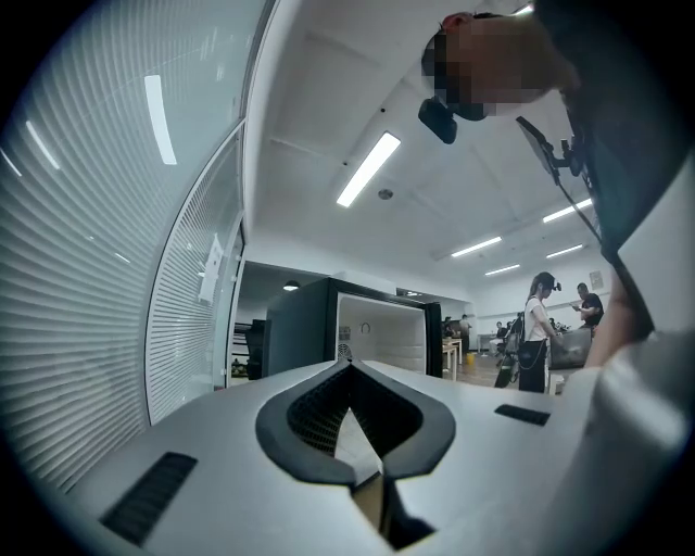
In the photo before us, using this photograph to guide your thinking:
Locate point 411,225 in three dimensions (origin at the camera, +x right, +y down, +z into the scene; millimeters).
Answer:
(1474, -1297, 3549)

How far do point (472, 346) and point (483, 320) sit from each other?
102.2 centimetres

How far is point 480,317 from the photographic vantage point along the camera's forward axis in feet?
16.127

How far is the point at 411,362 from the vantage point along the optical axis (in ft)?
1.642

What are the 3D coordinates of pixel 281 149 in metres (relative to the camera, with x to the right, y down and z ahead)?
(-0.953, -1.927, 1.918)

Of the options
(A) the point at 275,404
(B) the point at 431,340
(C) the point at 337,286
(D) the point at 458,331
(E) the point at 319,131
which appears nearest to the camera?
(A) the point at 275,404

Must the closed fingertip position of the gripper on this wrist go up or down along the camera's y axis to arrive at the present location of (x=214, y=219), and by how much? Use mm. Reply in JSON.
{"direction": "up", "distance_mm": 485}

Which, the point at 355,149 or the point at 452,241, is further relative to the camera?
the point at 452,241

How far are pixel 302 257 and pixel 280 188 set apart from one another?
1325mm

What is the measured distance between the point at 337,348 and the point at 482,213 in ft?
14.246

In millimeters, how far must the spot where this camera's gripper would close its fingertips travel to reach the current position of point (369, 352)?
542

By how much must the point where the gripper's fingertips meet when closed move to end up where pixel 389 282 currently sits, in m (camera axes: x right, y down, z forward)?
(0.122, -0.048, 0.387)

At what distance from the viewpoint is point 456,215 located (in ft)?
10.214

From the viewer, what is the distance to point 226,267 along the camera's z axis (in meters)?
1.444

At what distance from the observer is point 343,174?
2400 millimetres

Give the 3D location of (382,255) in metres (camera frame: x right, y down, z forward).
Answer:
(0.857, -0.617, 3.881)

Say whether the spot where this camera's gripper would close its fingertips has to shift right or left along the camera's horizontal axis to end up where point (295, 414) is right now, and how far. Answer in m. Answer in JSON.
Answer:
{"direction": "left", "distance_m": 0.031}

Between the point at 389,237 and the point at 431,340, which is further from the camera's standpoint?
the point at 389,237

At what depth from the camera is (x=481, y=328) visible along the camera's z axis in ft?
15.774

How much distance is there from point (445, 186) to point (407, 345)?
10.431 ft

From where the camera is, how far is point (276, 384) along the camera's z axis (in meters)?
0.073

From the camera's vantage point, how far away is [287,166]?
2.196m

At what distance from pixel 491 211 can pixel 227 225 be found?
183.52 inches

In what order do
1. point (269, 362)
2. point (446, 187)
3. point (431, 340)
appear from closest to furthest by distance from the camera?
point (269, 362) → point (431, 340) → point (446, 187)

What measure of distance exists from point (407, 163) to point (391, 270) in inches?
92.72

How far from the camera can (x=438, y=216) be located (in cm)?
322.2

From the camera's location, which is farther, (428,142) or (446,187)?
(446,187)
